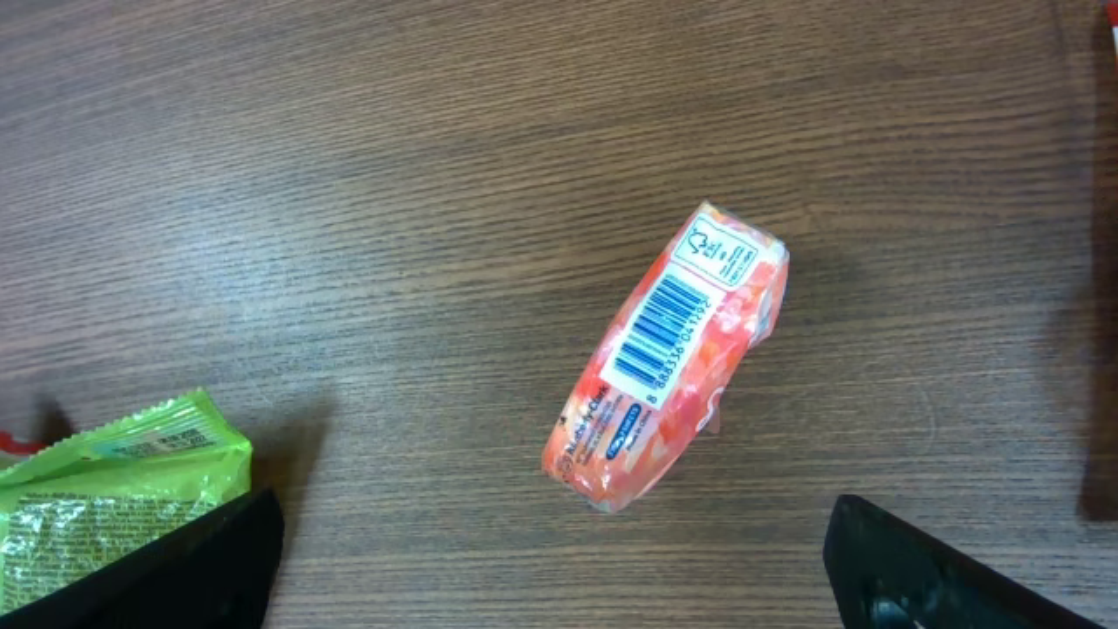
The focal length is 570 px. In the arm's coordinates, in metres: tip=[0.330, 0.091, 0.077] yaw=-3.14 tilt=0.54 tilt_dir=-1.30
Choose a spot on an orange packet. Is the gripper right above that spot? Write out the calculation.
Orange packet: at (673, 357)
Where the gripper would land: (577, 480)
Error right in the image ≈ 0.021 m
Error up in the image ≈ 0.028 m
Image right, in the arm's axes = (cos(yaw), sin(yaw)) = (cos(-3.14), sin(-3.14)) = (-1.000, -0.002)
Image up, in the arm's axes = (-sin(yaw), cos(yaw)) = (0.002, -1.000)
Move = error right · image right + error up · image up = 0.021 · (-1.000, -0.002) + 0.028 · (0.002, -1.000) = (-0.021, -0.028) m
Target = tip + move = (0.330, 0.091) + (-0.021, -0.028) = (0.309, 0.063) m
Length of the move = √((-0.021)² + (-0.028)²) = 0.035 m
Lined up (within 0.02 m)? 0.035 ≥ 0.02, so no
